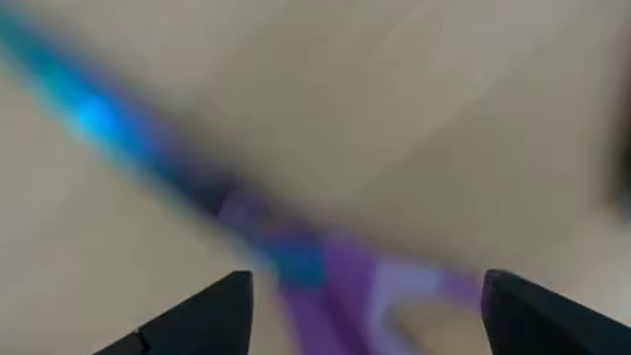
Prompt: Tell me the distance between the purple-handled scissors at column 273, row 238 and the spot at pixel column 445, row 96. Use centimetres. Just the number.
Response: 5.5

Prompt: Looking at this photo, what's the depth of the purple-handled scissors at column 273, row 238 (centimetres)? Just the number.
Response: 12.7

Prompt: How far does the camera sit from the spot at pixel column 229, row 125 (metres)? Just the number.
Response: 0.119

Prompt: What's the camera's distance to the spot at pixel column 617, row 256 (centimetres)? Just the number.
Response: 14.0

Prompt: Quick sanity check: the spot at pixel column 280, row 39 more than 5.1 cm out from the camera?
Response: Yes

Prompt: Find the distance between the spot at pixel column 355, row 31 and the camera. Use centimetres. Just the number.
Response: 11.9

